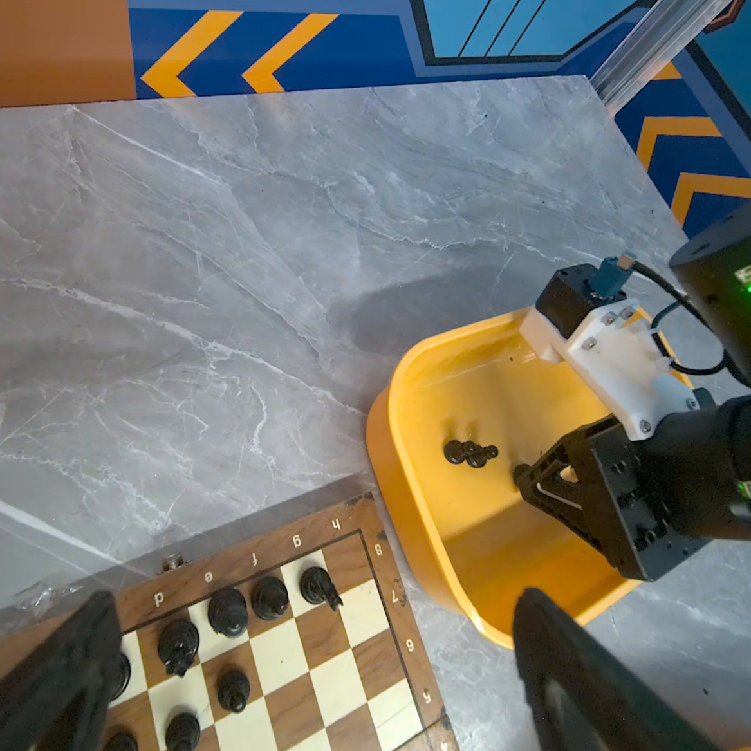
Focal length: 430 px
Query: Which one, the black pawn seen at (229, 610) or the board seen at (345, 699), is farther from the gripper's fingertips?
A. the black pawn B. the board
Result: B. the board
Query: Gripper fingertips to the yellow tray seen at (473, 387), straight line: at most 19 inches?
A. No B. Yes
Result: B. Yes
